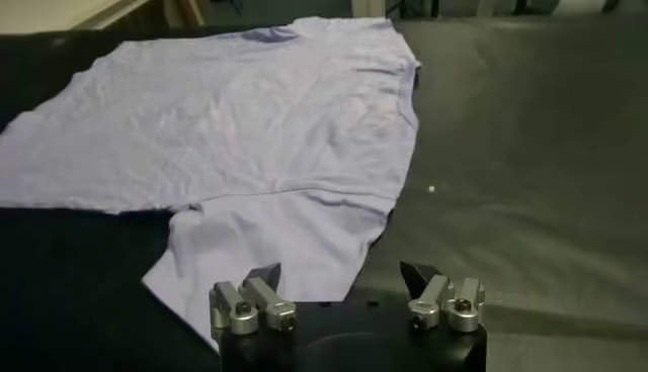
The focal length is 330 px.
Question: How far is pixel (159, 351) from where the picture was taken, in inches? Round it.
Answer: Its depth is about 9 inches.

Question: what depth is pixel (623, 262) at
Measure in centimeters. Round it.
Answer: The depth is 26 centimeters.

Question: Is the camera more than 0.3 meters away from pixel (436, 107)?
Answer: yes

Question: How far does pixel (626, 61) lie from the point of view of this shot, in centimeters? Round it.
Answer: I'd estimate 47 centimeters.

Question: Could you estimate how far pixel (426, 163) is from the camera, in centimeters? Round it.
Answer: 35 centimeters from the camera.

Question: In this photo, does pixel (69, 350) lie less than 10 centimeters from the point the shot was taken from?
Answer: no

